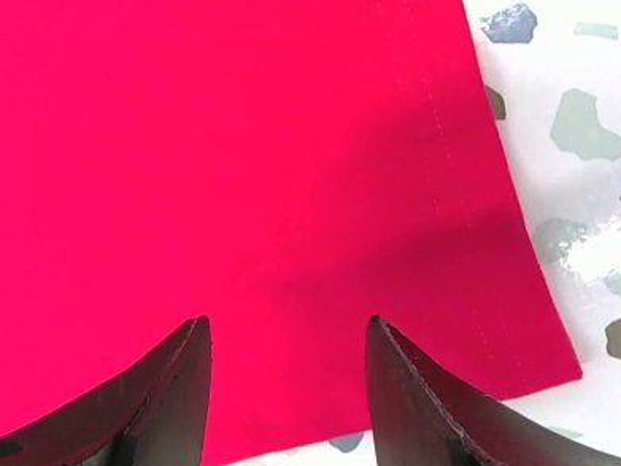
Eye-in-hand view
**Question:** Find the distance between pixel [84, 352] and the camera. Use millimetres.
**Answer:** 232 millimetres.

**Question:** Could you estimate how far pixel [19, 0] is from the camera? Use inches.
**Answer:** 8.1 inches.

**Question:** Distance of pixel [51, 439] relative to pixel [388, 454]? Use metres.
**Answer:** 0.062 metres.

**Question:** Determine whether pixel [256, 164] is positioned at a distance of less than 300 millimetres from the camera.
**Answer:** Yes.

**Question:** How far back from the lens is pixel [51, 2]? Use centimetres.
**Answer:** 20.3 centimetres.

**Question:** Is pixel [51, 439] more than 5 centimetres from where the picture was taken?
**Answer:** Yes.

